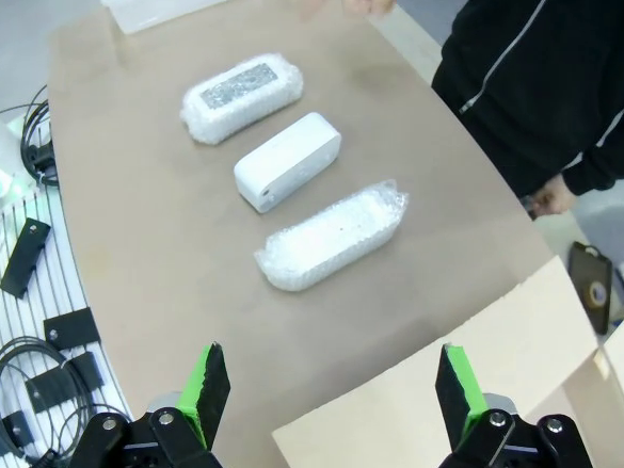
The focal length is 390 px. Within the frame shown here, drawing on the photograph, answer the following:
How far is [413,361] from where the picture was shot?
31.1cm

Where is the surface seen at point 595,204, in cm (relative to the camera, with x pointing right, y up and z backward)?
(146.1, 16.4, -161.7)

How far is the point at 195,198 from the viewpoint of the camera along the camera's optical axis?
1.619 feet

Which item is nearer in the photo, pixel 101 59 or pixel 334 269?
pixel 334 269

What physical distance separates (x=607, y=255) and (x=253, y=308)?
6.095 feet

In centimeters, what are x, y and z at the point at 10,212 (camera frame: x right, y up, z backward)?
(-61.7, 4.8, -62.1)

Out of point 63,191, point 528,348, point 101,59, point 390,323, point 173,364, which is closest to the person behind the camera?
point 528,348

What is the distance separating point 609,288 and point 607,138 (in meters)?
1.395

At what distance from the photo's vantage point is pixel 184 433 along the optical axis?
0.086 metres

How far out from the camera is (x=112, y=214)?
0.478m

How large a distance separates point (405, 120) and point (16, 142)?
0.760m

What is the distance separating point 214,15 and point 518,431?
2.513ft

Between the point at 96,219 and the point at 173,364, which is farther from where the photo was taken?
the point at 96,219

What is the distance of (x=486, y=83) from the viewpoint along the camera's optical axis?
547mm

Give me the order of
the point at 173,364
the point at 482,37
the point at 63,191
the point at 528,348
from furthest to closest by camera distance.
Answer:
1. the point at 482,37
2. the point at 63,191
3. the point at 173,364
4. the point at 528,348

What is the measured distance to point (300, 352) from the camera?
16.86 inches

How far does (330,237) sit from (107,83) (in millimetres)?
485

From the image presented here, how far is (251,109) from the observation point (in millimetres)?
512

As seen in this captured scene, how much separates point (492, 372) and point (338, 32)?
0.595m

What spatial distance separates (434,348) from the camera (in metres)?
0.317

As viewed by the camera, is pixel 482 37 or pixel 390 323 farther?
pixel 482 37

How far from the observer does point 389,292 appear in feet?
1.511

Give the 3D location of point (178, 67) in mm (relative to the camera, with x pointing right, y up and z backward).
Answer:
(-223, 280, -584)
